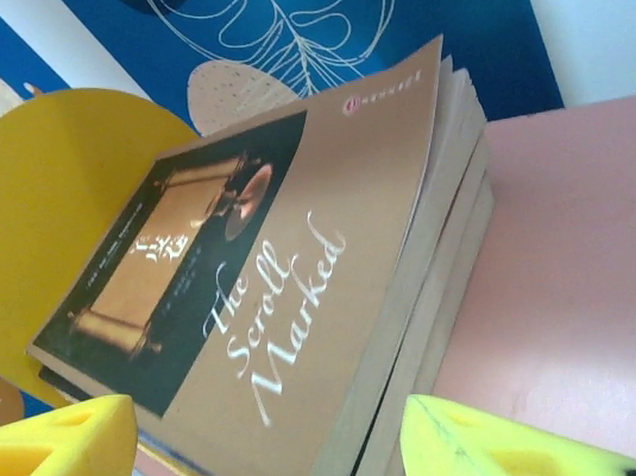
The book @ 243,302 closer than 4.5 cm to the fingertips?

nope

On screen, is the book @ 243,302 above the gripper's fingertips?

yep

